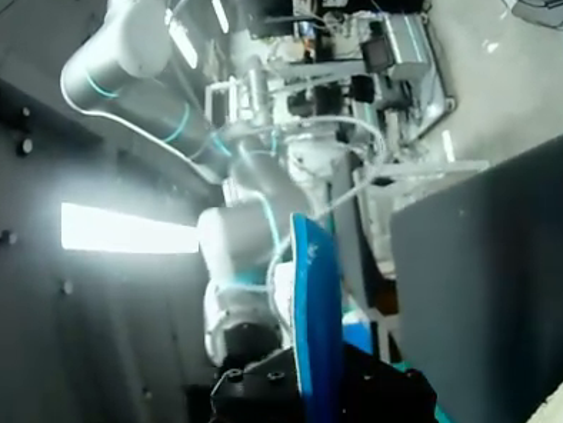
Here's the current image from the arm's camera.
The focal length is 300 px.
In this image, the depth of the point at (96, 332) is roughly 254 centimetres.
From the lens, the point at (496, 97) is about 105 centimetres away.
The depth of the point at (473, 103) is 126 centimetres.
Between the point at (397, 6) and the point at (160, 272), the nearer to the camera turns out to be the point at (397, 6).
The depth at the point at (153, 356) is 337 centimetres.
The point at (509, 166) is at a depth of 21 centimetres.
